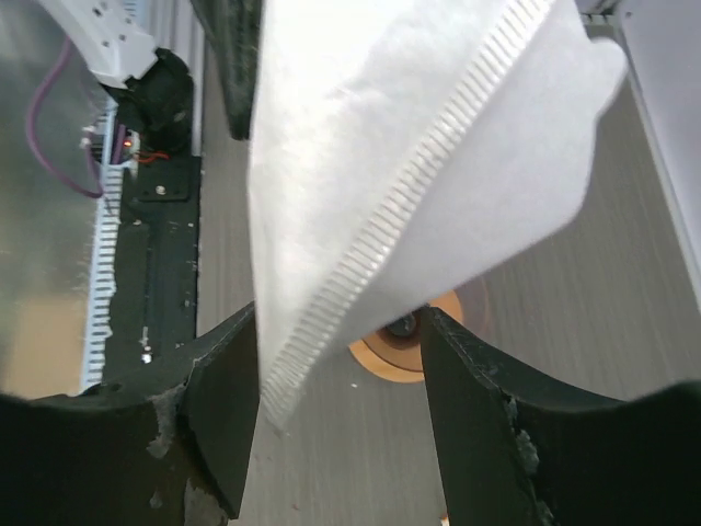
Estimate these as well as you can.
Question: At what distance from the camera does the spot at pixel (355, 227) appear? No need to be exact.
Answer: about 8 cm

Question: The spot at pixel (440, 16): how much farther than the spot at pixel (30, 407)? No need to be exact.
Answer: about 4 cm

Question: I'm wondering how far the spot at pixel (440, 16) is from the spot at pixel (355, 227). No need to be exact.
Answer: about 4 cm

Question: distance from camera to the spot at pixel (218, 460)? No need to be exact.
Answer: about 9 cm

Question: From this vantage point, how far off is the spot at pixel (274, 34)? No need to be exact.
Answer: about 9 cm

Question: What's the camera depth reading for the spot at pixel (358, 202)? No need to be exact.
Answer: about 8 cm

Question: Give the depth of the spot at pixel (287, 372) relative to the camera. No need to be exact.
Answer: about 9 cm

